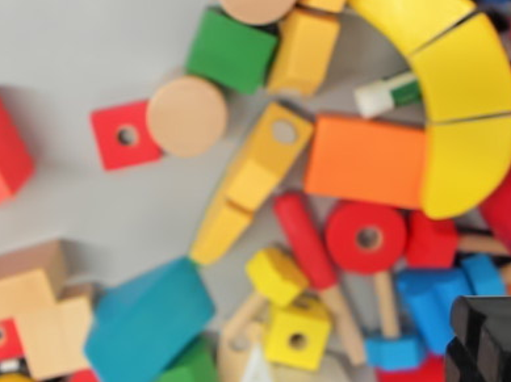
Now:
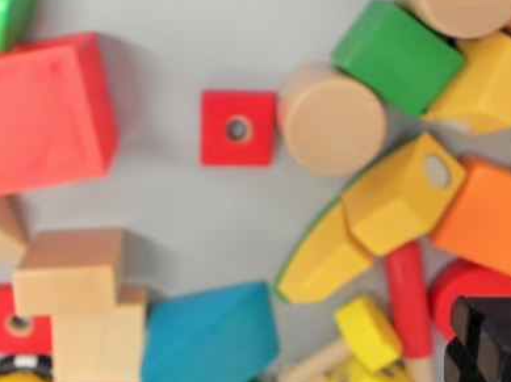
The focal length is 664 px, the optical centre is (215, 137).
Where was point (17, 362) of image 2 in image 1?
[2, 368]
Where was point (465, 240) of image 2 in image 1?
[330, 182]
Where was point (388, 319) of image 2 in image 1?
[293, 262]
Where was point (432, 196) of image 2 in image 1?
[282, 152]
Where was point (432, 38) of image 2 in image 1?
[245, 29]
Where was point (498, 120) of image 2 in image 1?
[307, 80]
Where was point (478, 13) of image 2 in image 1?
[269, 1]
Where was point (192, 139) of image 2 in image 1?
[94, 153]
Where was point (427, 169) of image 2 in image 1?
[276, 132]
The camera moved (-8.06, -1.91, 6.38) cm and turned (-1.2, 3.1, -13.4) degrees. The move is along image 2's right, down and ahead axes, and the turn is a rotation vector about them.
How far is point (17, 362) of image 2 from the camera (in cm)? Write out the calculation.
In image 1: (2, 368)
Lens distortion: small
With the camera's turn undone = (2, 368) rotated by (1.2, -3.1, 13.4) degrees = (-84, 297)
Disparity in x = -84 − 17 = -101 px
Pixels from centre = -84 − 215 = -299 px
Depth = (focal length × move right − pixels from centre × move ahead) / disparity = (664 × (-8.06) − (-299) × 6.38) / (-101) = (-5351.84 − (-1907.62)) / (-101) = -3444.22 / (-101) = 34.1 cm
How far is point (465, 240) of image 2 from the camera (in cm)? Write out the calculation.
In image 1: (330, 182)
Lens distortion: small
With the camera's turn undone = (330, 182) rotated by (1.2, -3.1, 13.4) degrees = (282, 189)
Disparity in x = 282 − 465 = -183 px
Pixels from centre = 282 − 215 = 67 px
Depth = (focal length × move right − pixels from centre × move ahead) / disparity = (664 × (-8.06) − 67 × 6.38) / (-183) = (-5351.84 − 427.46) / (-183) = -5779.3 / (-183) = 31.6 cm
